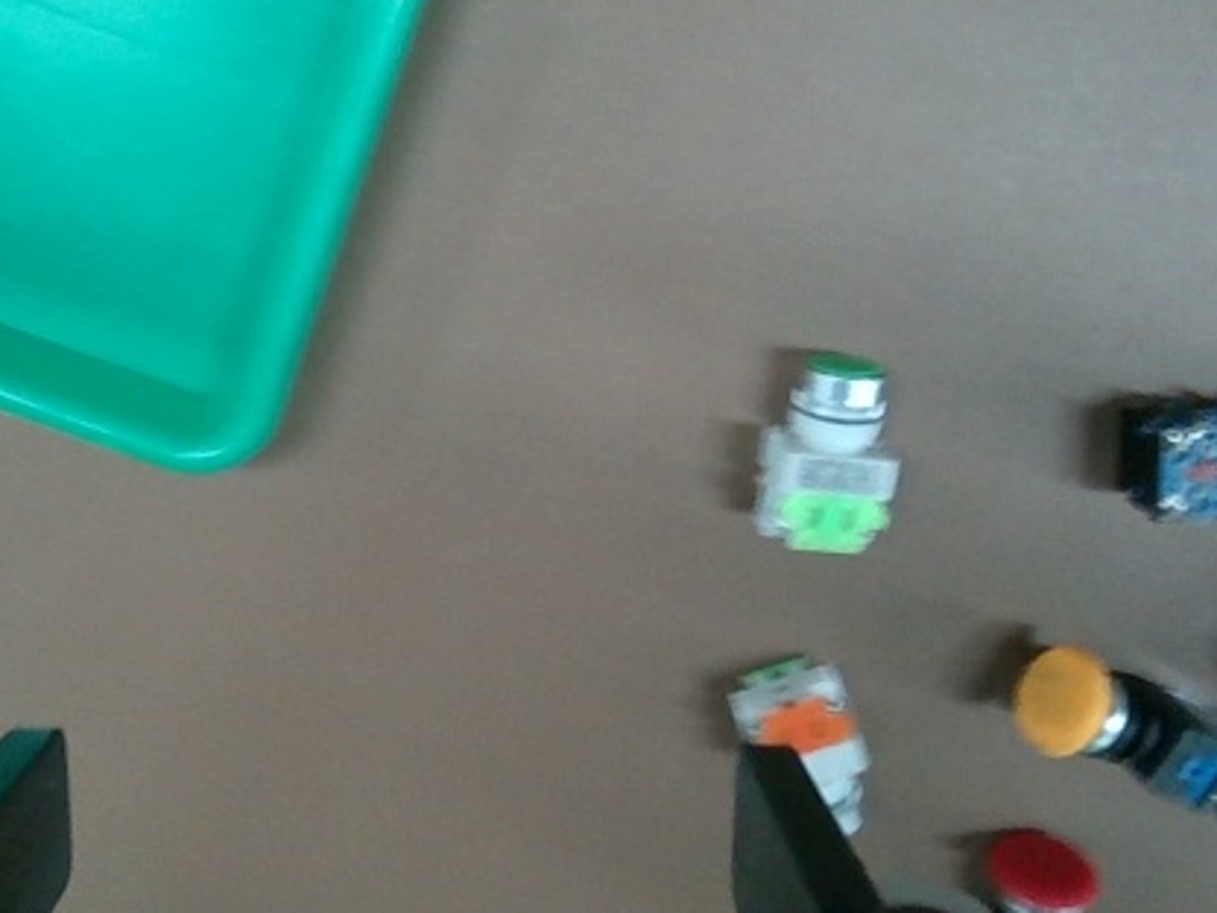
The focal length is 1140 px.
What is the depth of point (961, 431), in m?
0.399
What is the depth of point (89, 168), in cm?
37.5
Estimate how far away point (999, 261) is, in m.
0.381
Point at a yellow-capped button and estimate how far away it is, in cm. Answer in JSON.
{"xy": [1066, 689], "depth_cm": 39.9}
